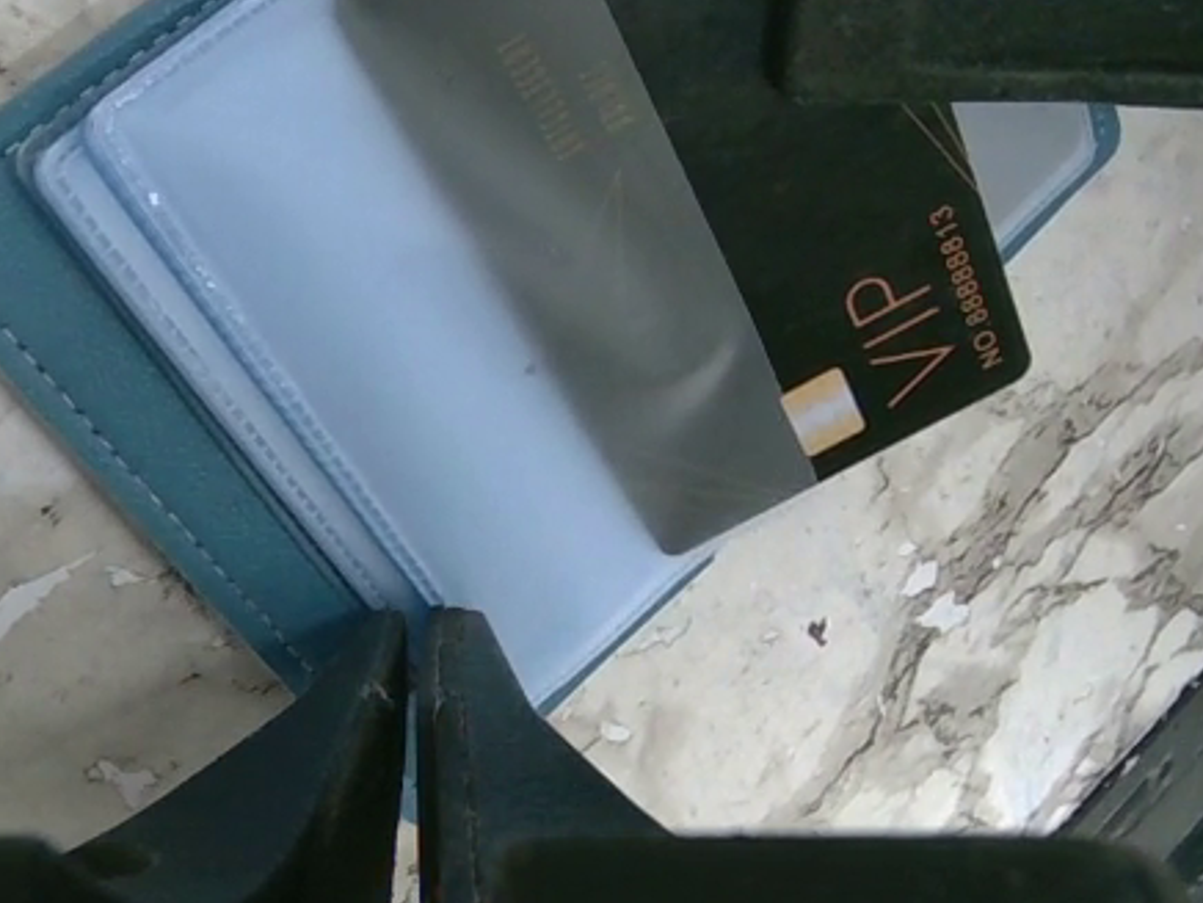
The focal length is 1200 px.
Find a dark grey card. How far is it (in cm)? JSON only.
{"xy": [475, 20], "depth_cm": 12.7}
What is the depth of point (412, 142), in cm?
12.9
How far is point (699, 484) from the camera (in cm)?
15.5
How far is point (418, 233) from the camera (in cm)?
13.2
